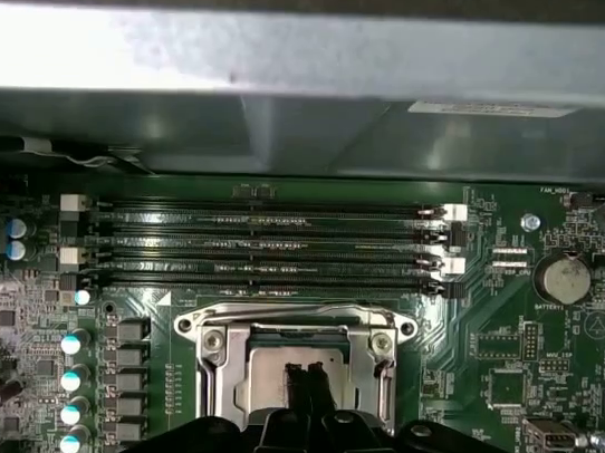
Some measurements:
Q1. Using the camera axes x right, y down, z forward, what are the x, y, z coordinates of the coin cell battery in centimetres?
A1. (12.0, 1.9, 18.7)

Q2. Please state where the socket is relative to the camera as three numbers (x, y, z) in centimetres, using axes x right, y down, z forward.
A2. (0.6, 4.6, 18.5)

